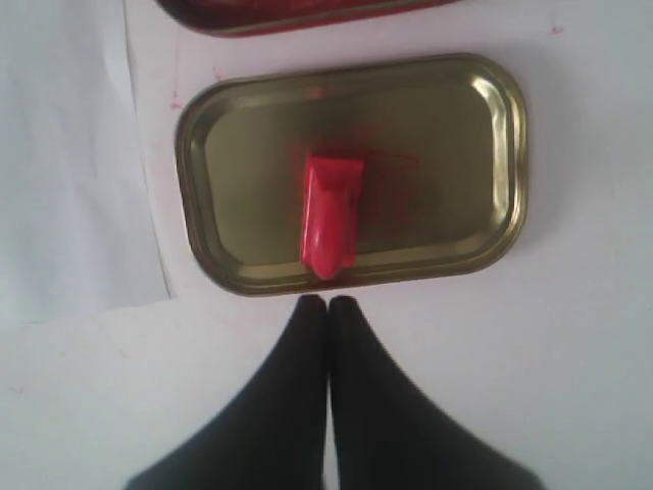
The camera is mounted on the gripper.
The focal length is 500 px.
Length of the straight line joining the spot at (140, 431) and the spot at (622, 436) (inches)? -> 8.7 inches
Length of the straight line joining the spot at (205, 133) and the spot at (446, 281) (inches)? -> 4.7 inches
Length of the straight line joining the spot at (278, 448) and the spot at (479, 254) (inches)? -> 6.5 inches
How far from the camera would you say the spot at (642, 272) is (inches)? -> 8.6 inches
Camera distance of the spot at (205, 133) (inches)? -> 8.0 inches
